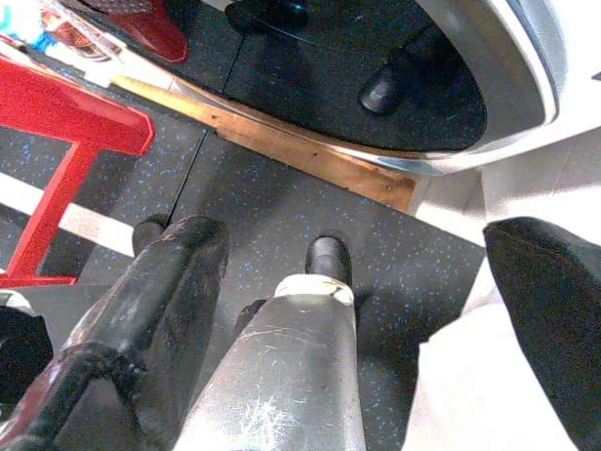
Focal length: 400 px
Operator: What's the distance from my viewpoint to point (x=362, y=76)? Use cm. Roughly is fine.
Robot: 56 centimeters.
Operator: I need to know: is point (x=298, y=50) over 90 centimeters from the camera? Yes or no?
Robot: No.
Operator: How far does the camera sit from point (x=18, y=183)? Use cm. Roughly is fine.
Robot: 64 centimeters.
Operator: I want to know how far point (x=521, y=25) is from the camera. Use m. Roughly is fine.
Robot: 0.16 meters.
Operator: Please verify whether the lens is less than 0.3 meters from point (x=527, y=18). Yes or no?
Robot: Yes.
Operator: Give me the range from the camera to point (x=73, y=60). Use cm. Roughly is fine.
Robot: 69 centimeters.
